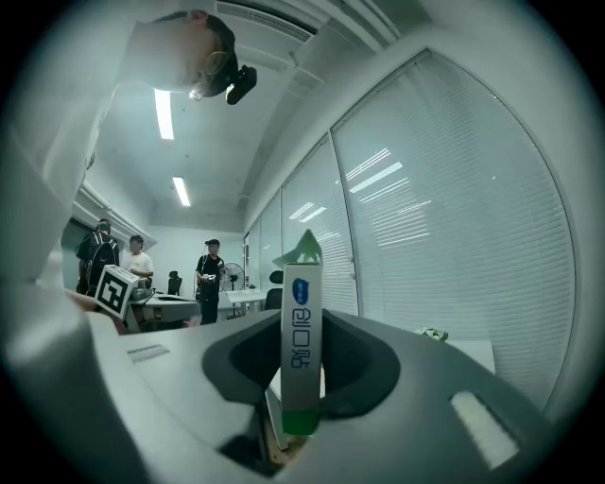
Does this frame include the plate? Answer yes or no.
No
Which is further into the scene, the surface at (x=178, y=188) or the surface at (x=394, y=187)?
The surface at (x=178, y=188)
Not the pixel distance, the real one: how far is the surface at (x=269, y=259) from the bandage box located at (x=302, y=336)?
83.7 in
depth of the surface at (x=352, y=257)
33.8 in
